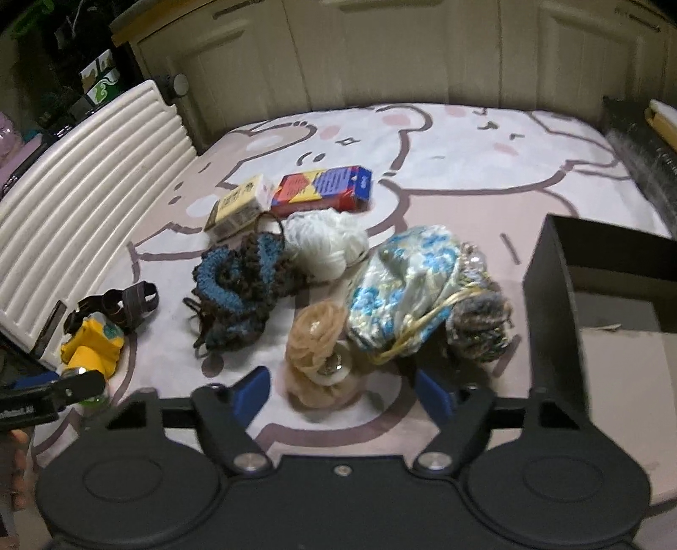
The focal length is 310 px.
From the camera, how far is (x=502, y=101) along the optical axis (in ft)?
1.367

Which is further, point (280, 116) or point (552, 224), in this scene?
point (280, 116)

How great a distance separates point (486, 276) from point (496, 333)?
0.170ft

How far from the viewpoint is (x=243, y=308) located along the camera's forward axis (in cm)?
21.2

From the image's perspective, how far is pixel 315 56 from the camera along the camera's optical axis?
16.83 inches

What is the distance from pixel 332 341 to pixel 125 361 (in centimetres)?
21.8

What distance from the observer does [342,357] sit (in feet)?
0.632

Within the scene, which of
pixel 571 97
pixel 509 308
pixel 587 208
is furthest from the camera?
pixel 571 97

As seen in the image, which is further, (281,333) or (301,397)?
(281,333)

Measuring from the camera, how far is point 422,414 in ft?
0.585

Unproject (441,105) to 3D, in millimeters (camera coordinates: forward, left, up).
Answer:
(433, -154, 315)

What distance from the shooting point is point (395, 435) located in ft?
0.571

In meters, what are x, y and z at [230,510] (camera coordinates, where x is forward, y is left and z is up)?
(0.043, 0.020, -0.036)

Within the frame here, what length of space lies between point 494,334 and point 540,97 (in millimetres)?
495

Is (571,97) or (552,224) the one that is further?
(571,97)

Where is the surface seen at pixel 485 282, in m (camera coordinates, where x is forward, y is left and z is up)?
(0.181, -0.085, 0.009)

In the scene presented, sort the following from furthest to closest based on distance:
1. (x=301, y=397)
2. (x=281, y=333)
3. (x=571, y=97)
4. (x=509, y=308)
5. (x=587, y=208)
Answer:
1. (x=571, y=97)
2. (x=587, y=208)
3. (x=281, y=333)
4. (x=301, y=397)
5. (x=509, y=308)

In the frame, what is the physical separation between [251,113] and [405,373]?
0.589 metres

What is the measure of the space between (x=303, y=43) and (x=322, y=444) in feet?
1.898

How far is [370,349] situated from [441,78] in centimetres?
48.7

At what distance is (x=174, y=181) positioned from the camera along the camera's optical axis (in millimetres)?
480

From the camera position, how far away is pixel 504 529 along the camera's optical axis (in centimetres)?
3.6

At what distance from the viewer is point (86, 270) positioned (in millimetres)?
342
